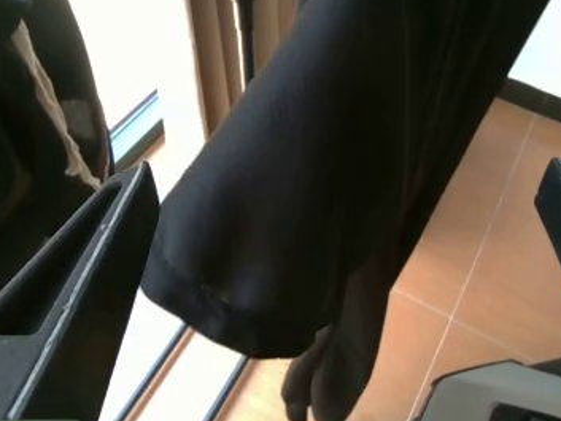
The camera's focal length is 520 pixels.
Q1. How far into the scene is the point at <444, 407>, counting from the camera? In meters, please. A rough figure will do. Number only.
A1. 0.91

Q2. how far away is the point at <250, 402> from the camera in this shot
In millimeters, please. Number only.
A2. 1170

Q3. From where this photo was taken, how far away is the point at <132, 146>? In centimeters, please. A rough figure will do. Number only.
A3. 153

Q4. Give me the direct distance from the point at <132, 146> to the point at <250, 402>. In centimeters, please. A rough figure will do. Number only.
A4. 81

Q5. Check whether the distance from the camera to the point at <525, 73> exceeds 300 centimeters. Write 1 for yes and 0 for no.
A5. 0

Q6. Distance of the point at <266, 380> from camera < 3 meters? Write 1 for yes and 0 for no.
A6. 1

